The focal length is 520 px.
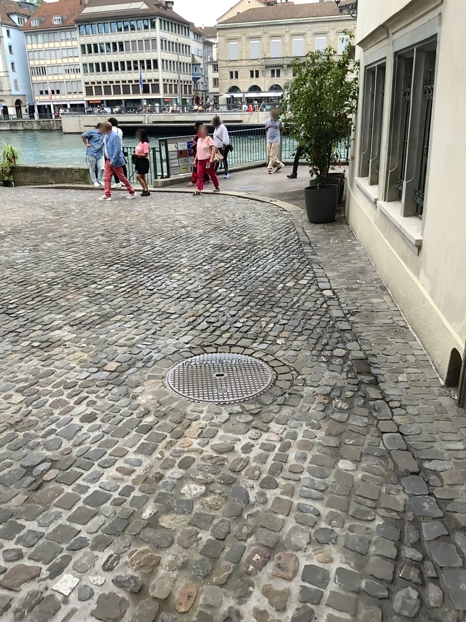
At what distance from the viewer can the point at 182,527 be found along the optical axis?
2084 millimetres

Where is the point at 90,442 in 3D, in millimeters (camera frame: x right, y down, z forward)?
(-729, 707, 2650)

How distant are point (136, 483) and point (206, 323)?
1.98 meters

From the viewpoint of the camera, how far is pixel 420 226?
4387 millimetres

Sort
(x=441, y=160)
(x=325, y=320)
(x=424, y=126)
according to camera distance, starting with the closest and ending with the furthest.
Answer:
(x=441, y=160) < (x=325, y=320) < (x=424, y=126)

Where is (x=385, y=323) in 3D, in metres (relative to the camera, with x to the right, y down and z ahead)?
(1.22, 0.15, 4.10)

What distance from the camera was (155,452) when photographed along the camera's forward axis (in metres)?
2.57

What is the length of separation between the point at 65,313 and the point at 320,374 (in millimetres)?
2318

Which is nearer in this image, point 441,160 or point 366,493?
point 366,493

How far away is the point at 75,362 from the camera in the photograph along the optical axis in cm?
356

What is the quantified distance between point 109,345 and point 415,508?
2.41 meters

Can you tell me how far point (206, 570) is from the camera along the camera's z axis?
1881mm

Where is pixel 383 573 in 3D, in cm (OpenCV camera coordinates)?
(55, 98, 188)

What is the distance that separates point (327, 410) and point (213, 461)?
79 centimetres

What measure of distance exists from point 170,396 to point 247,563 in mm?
1346

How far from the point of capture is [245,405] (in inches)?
119

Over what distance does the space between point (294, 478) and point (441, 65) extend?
2.72 meters

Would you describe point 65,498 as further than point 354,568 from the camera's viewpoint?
Yes

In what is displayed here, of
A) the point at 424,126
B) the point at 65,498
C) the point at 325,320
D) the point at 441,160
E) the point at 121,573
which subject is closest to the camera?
the point at 121,573

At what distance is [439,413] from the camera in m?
2.87

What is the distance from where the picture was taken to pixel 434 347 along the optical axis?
3.47 m

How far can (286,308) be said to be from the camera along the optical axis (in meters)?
4.46

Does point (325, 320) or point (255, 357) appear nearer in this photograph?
point (255, 357)
